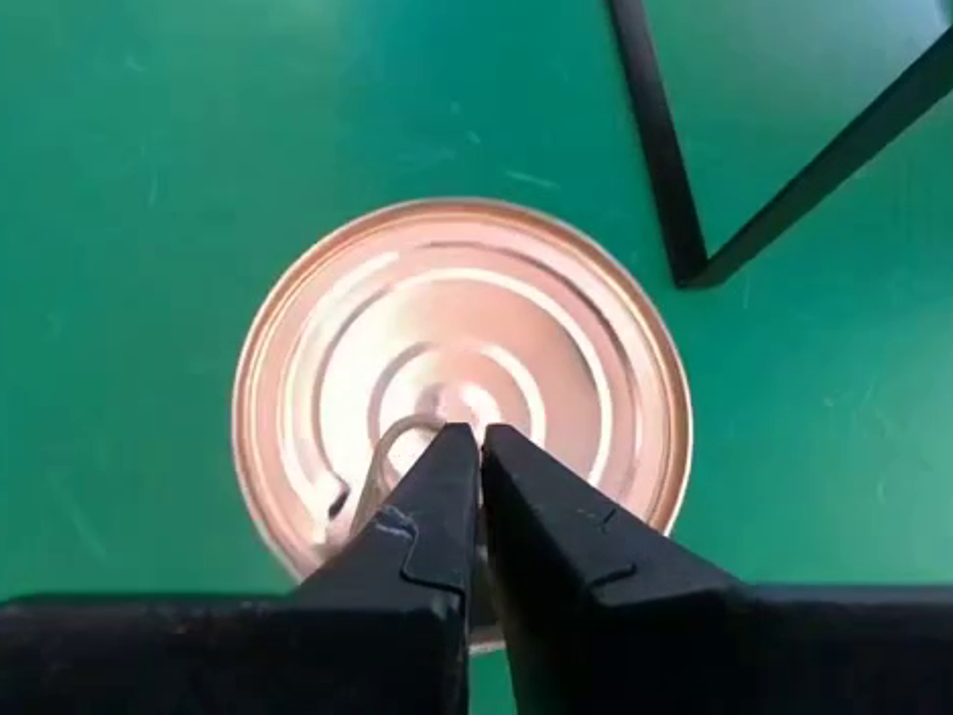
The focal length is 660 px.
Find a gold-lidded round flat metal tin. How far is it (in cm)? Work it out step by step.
Location: (462, 380)
Opposite edges: (233, 405), (675, 350)
Size in the image = sqrt((675 - 233)**2 + (405 - 350)**2) = 445 px
Physical size ~ 8.9 cm
Depth = focal length * physical size / size in the image = 660 * 8.9 / 445 = 13.2 cm
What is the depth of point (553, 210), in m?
0.193
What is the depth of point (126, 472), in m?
0.162
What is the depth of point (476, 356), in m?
0.134
